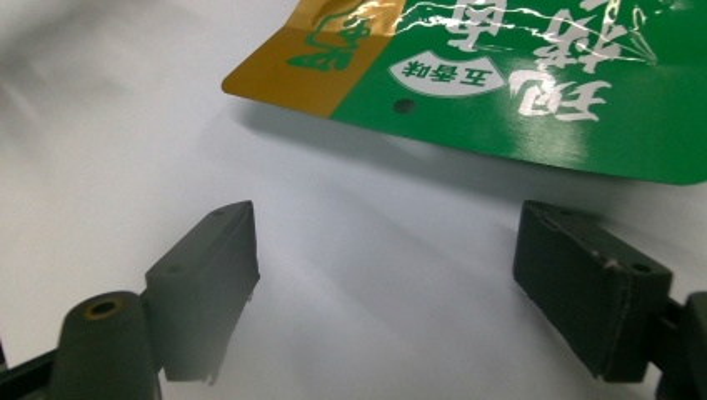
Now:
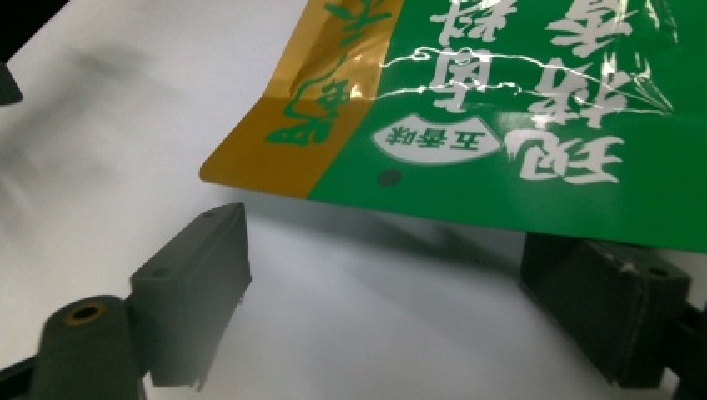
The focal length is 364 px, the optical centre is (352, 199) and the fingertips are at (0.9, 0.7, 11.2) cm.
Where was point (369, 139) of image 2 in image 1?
[386, 70]
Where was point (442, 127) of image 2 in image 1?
[454, 63]
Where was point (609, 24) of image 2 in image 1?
out of view
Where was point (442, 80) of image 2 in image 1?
[458, 22]
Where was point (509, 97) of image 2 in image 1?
[517, 41]
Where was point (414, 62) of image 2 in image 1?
[433, 6]
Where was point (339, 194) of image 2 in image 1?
[357, 117]
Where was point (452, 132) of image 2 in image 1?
[463, 69]
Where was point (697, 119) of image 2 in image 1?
[676, 67]
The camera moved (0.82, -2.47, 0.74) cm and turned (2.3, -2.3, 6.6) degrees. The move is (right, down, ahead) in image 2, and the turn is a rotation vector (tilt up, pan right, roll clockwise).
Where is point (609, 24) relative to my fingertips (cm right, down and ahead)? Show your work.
In image 1: out of view, so can't triangulate
Estimated depth ≈ 10.8 cm
Right of the camera = (x − centre x) × depth / focal length = (609 − 352) × 10.8 / 364 = 7.6 cm
Down from the camera = (y − centre y) × depth / focal length = (24 − 199) × 10.8 / 364 = -5.2 cm
From the fingertips = (right, down, depth) − fingertips = (7.6, -5.2, 10.8) − (0.9, 0.7, 11.2) = (6.7, -5.9, -0.4) cm
Between the fingers? no
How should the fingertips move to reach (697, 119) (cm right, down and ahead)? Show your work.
In image 1: (676, 67)
Lens distortion: small
With the camera's turn undone = (676, 67) rotated by (-2.3, 2.3, -6.6) degrees = (680, 41)
Parallax in y = 41 − 119 = -78 px
Pixels from centre = 41 − 199 = -158 px
Depth = (focal length × move down − pixels from centre × move ahead) / parallax = (364 × (-2.47) − (-158) × 0.74) / (-78) = (-899.08 − (-116.92)) / (-78) = -782.16 / (-78) = 10.0 cm
Right of the camera = (x − centre x) × depth / focal length = (697 − 352) × 10.0 / 364 = 9.5 cm
Down from the camera = (y − centre y) × depth / focal length = (119 − 199) × 10.0 / 364 = -2.2 cm
From the fingertips = (right, down, depth) − fingertips = (9.5, -2.2, 10.0) − (0.9, 0.7, 11.2) = (8.6, -2.9, -1.2) cm
Between the fingers? no
